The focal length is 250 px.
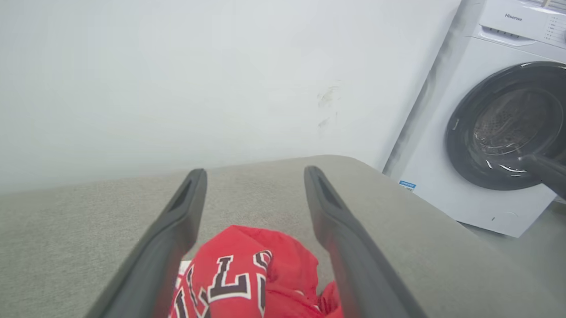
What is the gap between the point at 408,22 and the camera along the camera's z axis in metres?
0.837

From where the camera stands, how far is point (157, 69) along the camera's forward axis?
0.484 meters

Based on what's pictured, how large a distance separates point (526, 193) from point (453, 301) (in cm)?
106.2

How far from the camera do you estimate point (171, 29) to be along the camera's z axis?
465 mm

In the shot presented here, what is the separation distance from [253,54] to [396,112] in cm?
71.6

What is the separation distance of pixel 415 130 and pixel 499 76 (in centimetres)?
32.6

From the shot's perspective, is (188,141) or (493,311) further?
(188,141)

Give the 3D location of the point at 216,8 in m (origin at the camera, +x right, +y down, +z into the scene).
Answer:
(-0.137, -0.312, 0.495)

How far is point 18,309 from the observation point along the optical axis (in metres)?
0.184

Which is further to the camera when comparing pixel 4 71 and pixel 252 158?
pixel 252 158

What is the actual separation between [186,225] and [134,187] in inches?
14.13

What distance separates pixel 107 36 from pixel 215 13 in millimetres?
209

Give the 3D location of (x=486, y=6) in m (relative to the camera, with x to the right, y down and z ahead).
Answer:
(0.681, -0.510, 0.821)

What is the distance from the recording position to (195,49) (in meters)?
0.507

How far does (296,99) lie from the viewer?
0.726 metres

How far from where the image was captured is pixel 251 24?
1.806 feet

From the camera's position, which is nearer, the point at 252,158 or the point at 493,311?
the point at 493,311

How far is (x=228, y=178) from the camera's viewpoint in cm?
44.5

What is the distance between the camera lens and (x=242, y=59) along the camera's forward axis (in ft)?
1.890

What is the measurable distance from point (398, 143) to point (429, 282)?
91.9 cm

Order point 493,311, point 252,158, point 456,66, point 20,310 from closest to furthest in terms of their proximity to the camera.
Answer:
point 20,310
point 493,311
point 252,158
point 456,66

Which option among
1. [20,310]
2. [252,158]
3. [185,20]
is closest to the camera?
[20,310]

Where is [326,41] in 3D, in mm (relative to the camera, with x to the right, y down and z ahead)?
(120, -329, 689)
